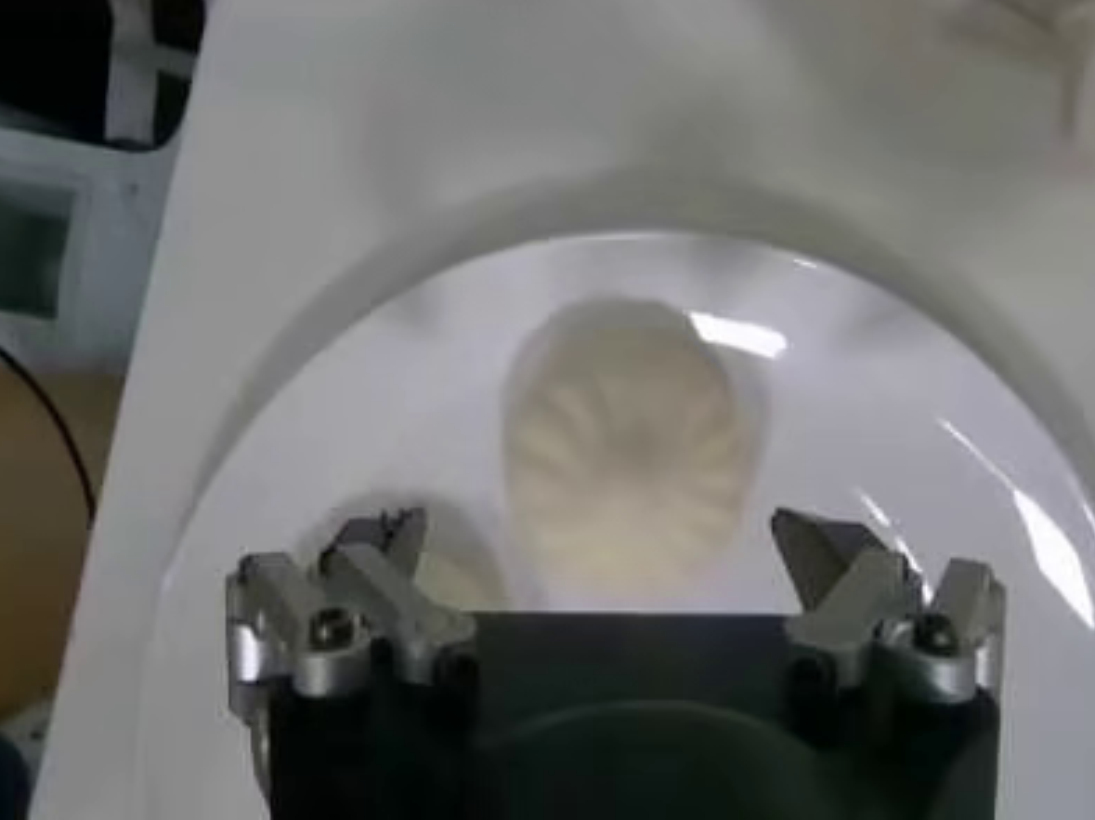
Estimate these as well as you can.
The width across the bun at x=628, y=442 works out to 3.4 inches.
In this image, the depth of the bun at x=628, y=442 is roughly 12.0 inches.
